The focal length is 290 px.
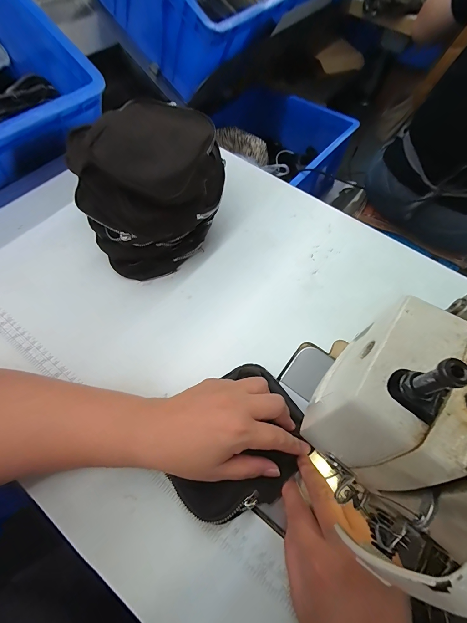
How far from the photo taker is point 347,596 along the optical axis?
0.202 m

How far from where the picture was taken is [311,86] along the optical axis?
139.0 centimetres

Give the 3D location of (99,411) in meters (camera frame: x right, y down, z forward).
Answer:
(-0.119, 0.089, 0.258)

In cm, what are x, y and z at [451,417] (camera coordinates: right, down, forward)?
(8.3, 4.0, 11.0)

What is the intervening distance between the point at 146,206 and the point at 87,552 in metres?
0.337

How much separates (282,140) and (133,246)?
87.1cm

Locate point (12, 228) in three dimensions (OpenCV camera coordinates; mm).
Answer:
(-322, -121, 422)

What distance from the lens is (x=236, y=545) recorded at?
265 mm

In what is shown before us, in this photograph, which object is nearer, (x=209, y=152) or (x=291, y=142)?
(x=209, y=152)

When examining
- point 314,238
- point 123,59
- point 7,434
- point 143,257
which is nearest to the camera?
point 7,434

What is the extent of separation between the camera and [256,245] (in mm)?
423

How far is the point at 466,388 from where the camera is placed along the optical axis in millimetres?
115

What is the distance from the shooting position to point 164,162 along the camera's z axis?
0.318 meters

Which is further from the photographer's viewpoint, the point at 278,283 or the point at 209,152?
the point at 278,283

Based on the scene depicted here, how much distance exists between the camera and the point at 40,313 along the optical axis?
1.184ft

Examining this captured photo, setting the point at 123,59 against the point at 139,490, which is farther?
the point at 123,59

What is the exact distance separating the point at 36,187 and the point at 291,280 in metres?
0.433

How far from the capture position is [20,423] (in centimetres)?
24.4

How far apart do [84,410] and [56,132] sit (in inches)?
17.85

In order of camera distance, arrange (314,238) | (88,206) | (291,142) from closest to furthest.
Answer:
1. (88,206)
2. (314,238)
3. (291,142)

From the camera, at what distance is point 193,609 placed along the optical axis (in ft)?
0.801

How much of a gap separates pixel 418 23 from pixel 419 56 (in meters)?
0.086

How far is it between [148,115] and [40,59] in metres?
0.460
